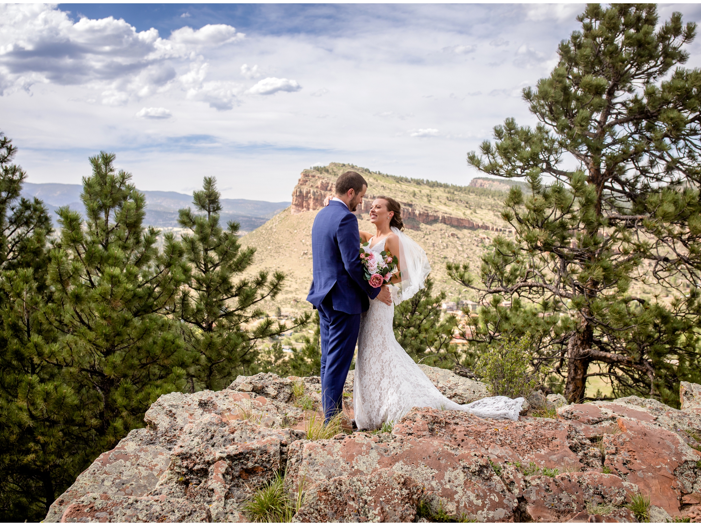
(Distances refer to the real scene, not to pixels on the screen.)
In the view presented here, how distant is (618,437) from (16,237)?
38.2 ft

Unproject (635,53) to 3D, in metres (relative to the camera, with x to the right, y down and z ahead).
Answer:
(5.38, -3.95, 8.35)

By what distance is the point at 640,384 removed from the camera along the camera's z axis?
30.4ft

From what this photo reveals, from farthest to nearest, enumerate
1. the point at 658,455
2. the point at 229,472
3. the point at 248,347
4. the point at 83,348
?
1. the point at 248,347
2. the point at 83,348
3. the point at 658,455
4. the point at 229,472

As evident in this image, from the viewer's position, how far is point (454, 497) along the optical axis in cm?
286

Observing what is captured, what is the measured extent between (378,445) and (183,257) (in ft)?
25.7

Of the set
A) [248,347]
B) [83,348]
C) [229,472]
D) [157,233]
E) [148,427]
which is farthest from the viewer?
[248,347]

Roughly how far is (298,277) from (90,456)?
130 ft

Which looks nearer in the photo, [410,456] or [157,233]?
[410,456]

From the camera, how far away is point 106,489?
342cm

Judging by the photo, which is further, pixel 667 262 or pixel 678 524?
pixel 667 262

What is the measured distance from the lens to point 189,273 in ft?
29.4

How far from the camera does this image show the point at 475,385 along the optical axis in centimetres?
605

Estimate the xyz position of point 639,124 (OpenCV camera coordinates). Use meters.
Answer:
(5.56, -2.66, 8.51)

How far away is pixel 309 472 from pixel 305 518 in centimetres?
35

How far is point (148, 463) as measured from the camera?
3793 mm

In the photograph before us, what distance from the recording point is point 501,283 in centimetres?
921

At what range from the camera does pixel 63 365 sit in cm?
696

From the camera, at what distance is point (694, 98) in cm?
754

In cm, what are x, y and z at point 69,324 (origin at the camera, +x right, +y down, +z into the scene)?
(-447, 98, 710)

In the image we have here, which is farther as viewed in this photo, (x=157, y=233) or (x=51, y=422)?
(x=157, y=233)

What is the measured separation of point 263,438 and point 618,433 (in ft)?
10.2

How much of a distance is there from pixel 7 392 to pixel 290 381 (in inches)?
178
